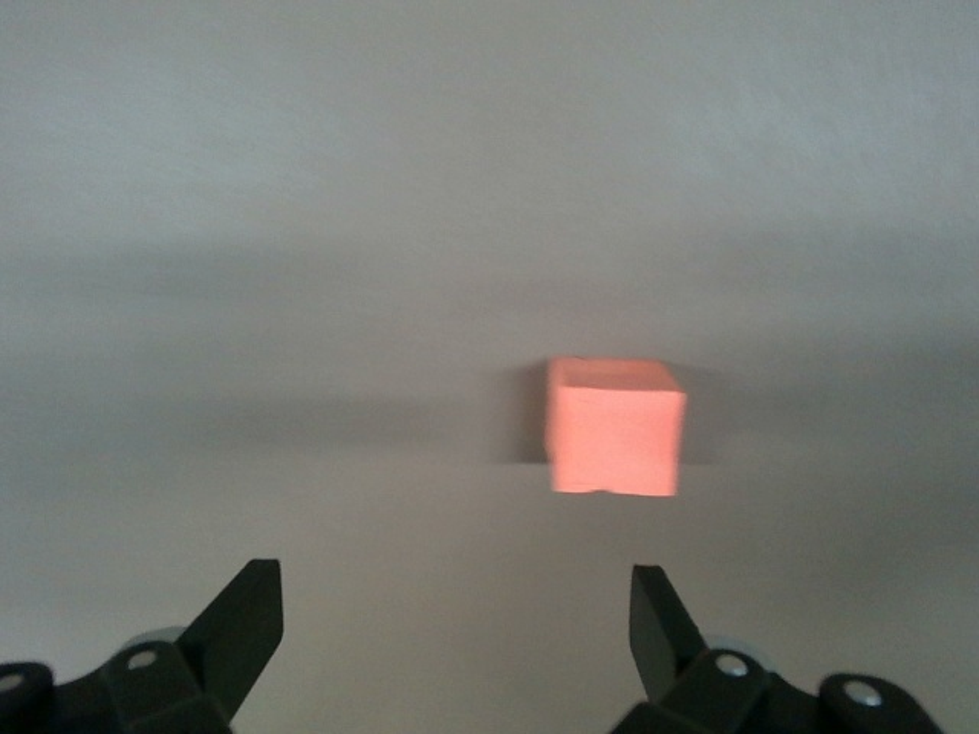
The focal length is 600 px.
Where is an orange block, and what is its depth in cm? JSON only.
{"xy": [614, 409], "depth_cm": 30.1}
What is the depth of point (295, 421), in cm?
37.0
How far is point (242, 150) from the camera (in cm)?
32.3
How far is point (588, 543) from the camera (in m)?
0.387
